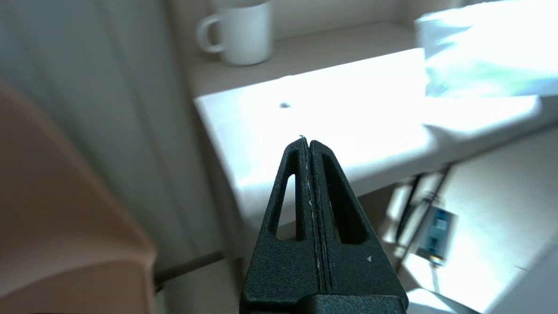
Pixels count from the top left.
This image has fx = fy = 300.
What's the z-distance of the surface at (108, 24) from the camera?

It's roughly 48cm from the lens.

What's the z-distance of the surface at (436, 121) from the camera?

It's roughly 38cm from the lens.

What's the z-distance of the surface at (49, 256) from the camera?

It's roughly 55cm from the lens.

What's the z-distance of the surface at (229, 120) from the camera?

It's roughly 39cm from the lens.

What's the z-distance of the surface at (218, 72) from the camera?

It's roughly 49cm from the lens.

